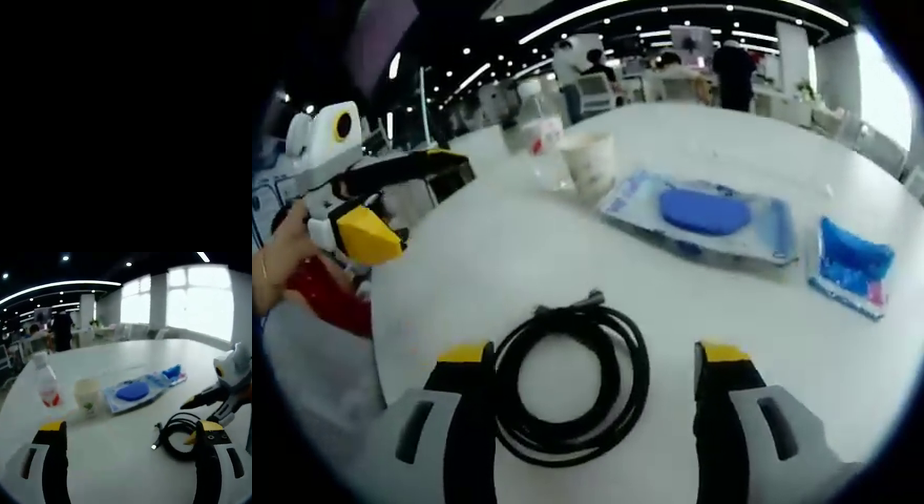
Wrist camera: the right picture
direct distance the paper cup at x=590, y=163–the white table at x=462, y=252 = 21.0 centimeters.
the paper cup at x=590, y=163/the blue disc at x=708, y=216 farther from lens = The paper cup.
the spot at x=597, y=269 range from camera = 20.3 centimeters.
